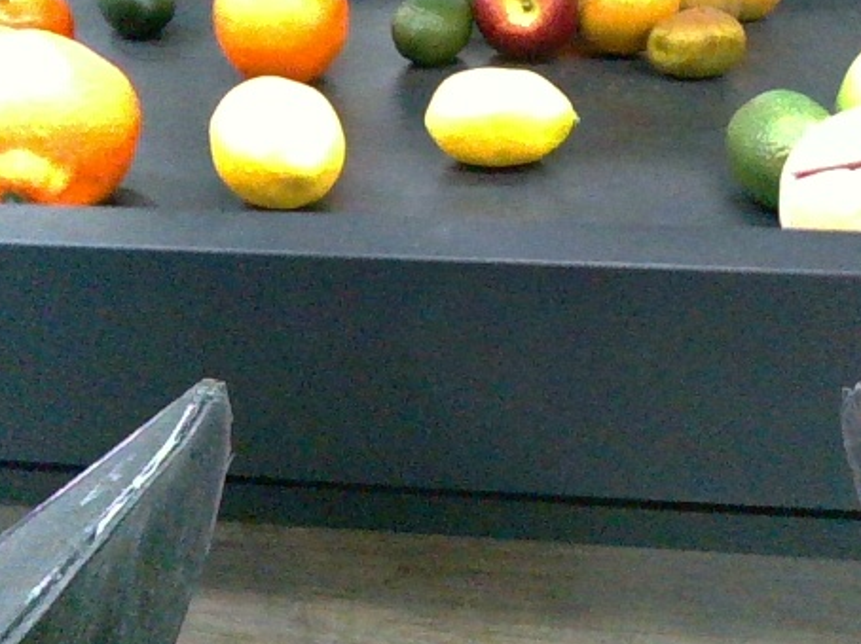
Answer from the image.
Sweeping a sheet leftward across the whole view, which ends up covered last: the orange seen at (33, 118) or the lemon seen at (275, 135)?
the orange
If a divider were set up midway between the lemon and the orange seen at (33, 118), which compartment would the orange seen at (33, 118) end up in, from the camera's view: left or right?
left
